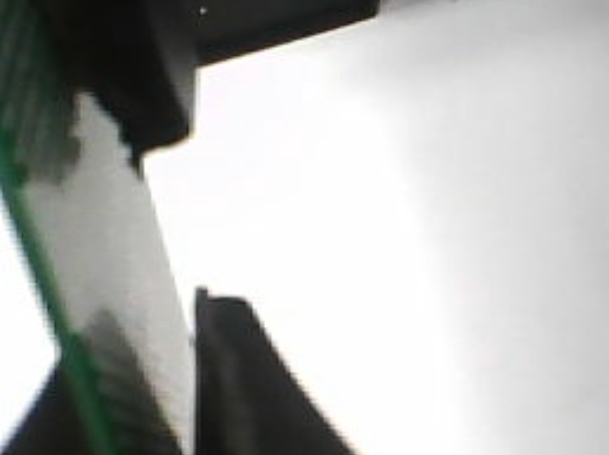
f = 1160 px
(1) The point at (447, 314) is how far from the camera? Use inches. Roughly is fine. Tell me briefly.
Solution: The range from the camera to the point at (447, 314) is 13 in.
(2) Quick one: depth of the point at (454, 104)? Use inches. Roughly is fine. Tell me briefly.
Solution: The point at (454, 104) has a depth from the camera of 14 in.
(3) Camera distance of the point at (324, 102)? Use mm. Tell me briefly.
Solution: Seen from the camera, the point at (324, 102) lies at a depth of 361 mm.
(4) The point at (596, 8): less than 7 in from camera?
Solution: nope
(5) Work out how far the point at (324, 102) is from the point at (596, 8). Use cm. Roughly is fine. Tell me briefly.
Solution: The point at (324, 102) and the point at (596, 8) sit about 9 cm from each other.
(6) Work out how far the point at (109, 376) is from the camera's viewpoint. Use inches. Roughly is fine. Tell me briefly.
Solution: Seen from the camera, the point at (109, 376) lies at a depth of 3 in.
